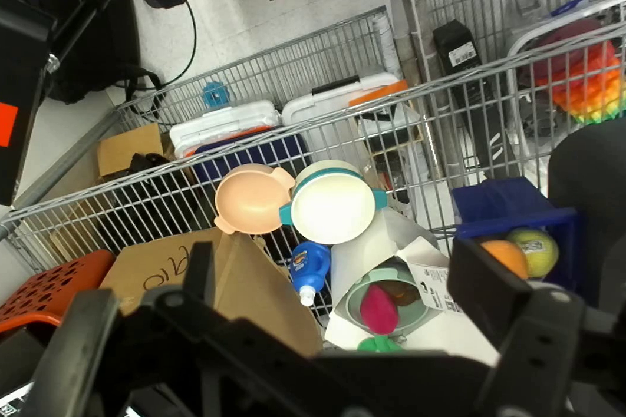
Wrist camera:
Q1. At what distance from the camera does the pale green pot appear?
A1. Roughly 25.7 inches

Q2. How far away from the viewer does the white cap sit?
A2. Roughly 27.1 inches

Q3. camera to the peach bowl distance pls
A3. Roughly 28.7 inches

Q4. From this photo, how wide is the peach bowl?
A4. Roughly 4.7 inches

